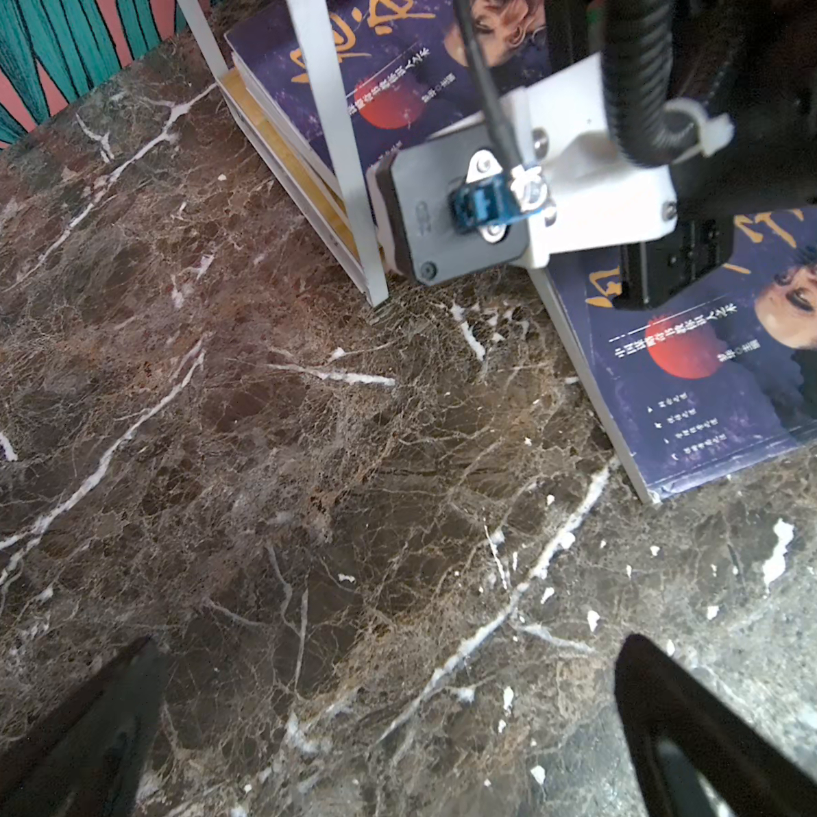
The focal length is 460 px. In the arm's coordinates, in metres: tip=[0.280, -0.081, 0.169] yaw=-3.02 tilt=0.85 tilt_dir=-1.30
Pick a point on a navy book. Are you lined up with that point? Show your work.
Navy book: at (409, 87)
Going straight down, the gripper lands at: (435, 616)
Gap right in the picture ≈ 0.001 m
Gap up in the picture ≈ 0.249 m
Picture right, in the arm's axes = (cos(yaw), sin(yaw)) = (cos(-3.02), sin(-3.02)) = (-0.993, -0.121)
Picture up, in the arm's axes = (-sin(yaw), cos(yaw)) = (0.121, -0.993)
Move = gap right × picture right + gap up × picture up = 0.001 × (-0.993, -0.121) + 0.249 × (0.121, -0.993) = (0.029, -0.247) m
Target = tip + move = (0.280, -0.081) + (0.029, -0.247) = (0.309, -0.328) m
Length of the move = √(0.029² + (-0.247)²) = 0.249 m
Lined up (within 0.02 m)? 0.249 ≥ 0.02, so no
